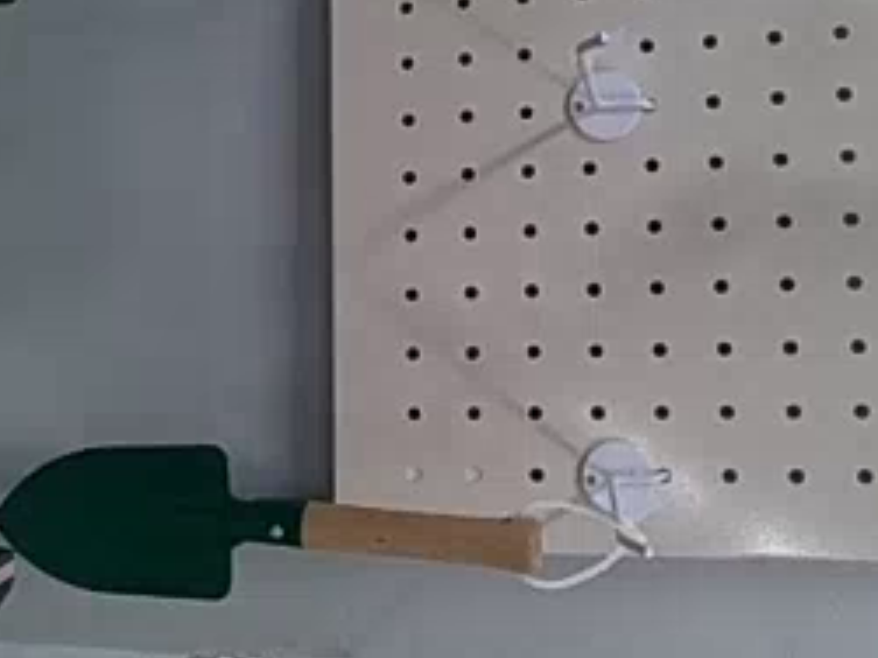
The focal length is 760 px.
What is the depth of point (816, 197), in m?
0.345
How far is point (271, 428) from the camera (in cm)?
41.4
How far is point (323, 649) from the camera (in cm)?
40.4
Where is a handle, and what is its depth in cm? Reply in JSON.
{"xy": [494, 544], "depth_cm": 26.9}
